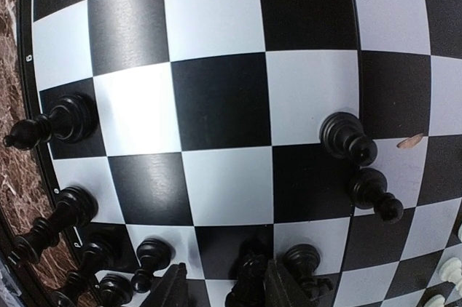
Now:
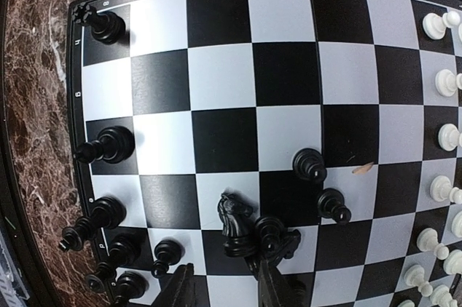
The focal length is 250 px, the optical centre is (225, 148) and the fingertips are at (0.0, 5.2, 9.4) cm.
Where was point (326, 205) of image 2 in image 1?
[366, 193]
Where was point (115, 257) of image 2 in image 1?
[89, 262]
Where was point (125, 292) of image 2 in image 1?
[108, 300]
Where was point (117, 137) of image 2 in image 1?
[73, 108]
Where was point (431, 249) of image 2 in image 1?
out of view
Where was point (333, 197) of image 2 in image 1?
[375, 182]
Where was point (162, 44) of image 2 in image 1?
out of view
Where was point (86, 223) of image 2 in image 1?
[43, 227]
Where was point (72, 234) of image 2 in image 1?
[24, 245]
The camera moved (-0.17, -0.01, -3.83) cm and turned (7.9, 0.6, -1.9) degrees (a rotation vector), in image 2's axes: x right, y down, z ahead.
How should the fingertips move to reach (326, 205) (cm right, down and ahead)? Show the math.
In image 1: (366, 193)
Lens distortion: too large to triangulate
Estimated depth ≈ 11.2 cm
Right of the camera ≈ 4.9 cm
Down from the camera ≈ 2.7 cm
Offset = (right, down, depth) - fingertips = (4.9, 2.7, 11.2) - (0.0, 5.2, 9.4) = (4.9, -2.5, 1.8) cm
Between the fingers? no
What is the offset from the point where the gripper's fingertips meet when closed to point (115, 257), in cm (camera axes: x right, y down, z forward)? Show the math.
In image 1: (89, 262)
Lens distortion: too large to triangulate
Estimated depth ≈ 12.2 cm
Right of the camera ≈ -6.2 cm
Down from the camera ≈ 6.1 cm
Offset = (right, down, depth) - fingertips = (-6.2, 6.1, 12.2) - (0.0, 5.2, 9.4) = (-6.2, 0.9, 2.8) cm
Between the fingers? no
